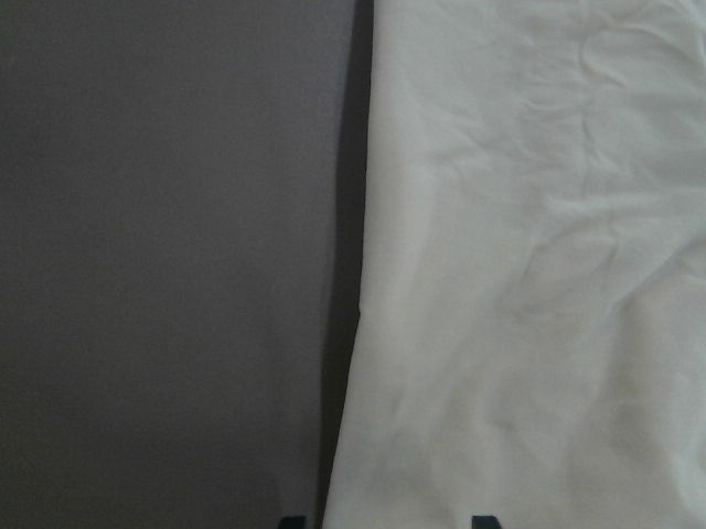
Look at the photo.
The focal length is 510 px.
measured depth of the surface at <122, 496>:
14.5 cm
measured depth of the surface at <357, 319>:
17.4 cm
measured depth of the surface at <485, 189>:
18.8 cm
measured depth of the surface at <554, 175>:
19.6 cm
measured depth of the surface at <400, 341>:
17.4 cm
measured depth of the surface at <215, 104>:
17.4 cm
